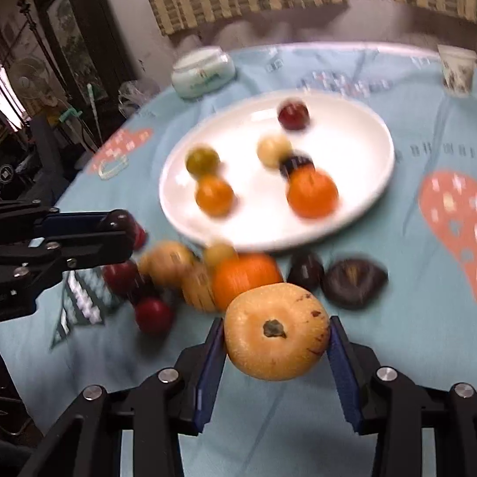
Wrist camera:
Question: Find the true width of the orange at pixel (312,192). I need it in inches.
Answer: 1.7

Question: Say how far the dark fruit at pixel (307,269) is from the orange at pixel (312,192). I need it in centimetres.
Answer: 6.4

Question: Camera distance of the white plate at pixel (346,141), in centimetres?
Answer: 28.1

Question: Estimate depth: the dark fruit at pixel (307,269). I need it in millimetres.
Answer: 196

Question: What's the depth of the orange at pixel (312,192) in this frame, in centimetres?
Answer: 21.3

